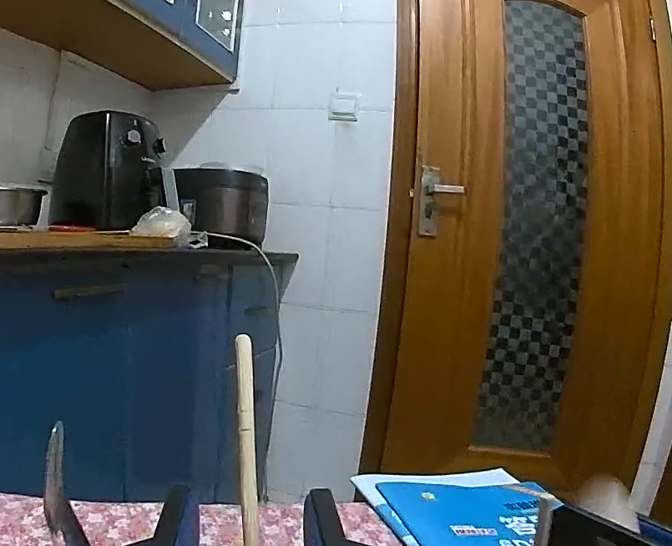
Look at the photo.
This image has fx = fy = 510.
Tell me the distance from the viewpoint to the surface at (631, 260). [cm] About 128.8 cm
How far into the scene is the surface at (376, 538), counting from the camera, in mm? About 365 mm
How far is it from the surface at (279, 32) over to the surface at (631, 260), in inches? About 48.7 in
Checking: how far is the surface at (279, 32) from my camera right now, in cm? About 151.4 cm
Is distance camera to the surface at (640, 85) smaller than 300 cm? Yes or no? Yes
